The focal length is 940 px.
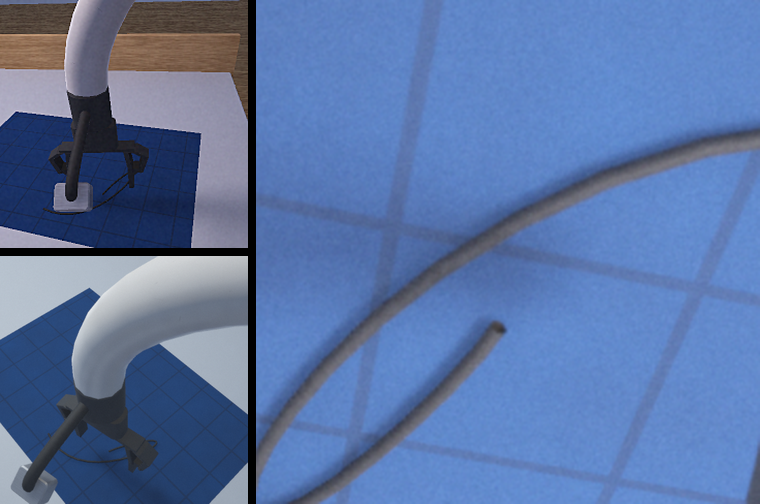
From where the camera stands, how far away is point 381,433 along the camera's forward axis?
0.187 metres

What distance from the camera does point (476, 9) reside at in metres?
0.131

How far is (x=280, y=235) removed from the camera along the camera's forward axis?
15.8cm

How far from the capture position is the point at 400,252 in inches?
6.25

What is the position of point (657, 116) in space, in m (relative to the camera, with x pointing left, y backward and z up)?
(-0.023, -0.140, 0.020)

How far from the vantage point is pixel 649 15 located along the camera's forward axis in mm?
130

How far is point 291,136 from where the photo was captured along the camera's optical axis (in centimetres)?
14.5

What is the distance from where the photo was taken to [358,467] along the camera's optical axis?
0.189 meters

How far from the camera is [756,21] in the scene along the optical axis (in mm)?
130

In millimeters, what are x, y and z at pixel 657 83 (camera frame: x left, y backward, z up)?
(-22, -137, 25)

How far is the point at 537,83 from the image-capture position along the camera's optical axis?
138 millimetres
